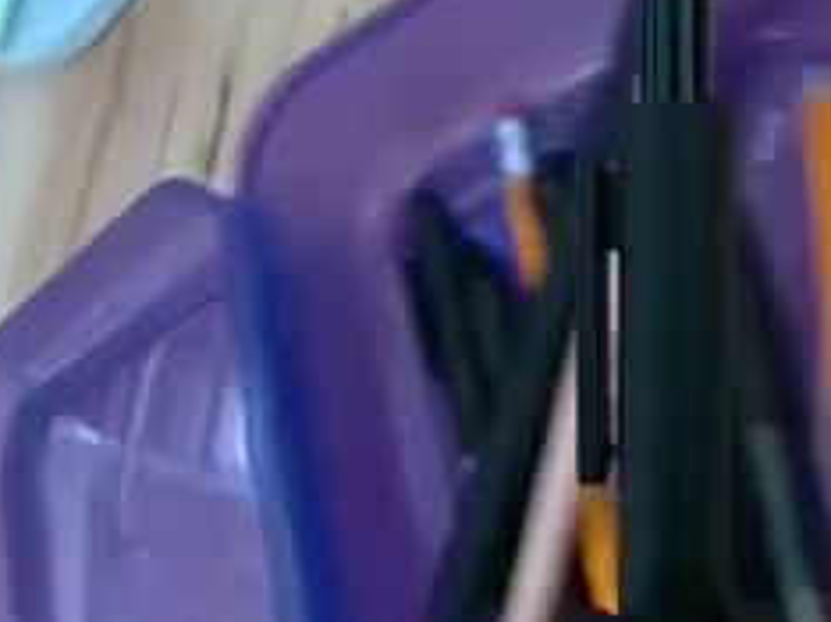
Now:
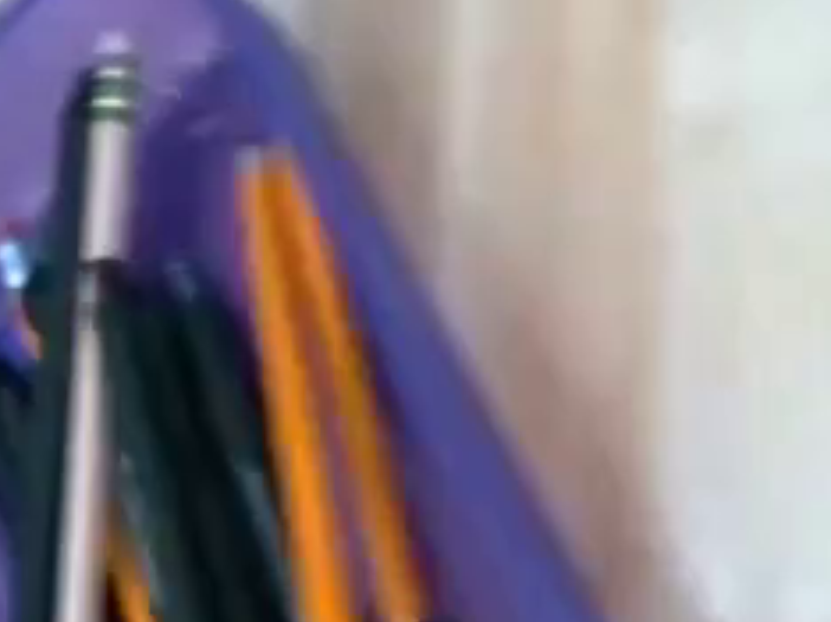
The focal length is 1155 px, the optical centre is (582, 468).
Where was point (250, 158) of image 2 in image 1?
[823, 79]
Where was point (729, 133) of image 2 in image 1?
out of view
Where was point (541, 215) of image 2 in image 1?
out of view
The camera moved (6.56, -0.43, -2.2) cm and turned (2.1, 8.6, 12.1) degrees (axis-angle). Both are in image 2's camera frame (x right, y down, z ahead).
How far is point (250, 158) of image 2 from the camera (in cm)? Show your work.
In image 1: (823, 79)
Lens distortion: small
Corrected for the turn = (823, 79) rotated by (-2.1, -8.6, -12.1) degrees = (566, 108)
Parallax in x = 566 - 250 = 316 px
Pixels from centre = 566 - 582 = -16 px
Depth = (focal length * move right - pixels from centre * move ahead) / parallax = (1155 * 6.56 - (-16) * (-2.2)) / 316 = (7576.8 - 35.2) / 316 = 7541.6 / 316 = 23.9 cm
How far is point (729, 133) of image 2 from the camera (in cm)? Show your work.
In image 1: out of view, so can't triangulate
Depth by eye ≈ 20.5 cm
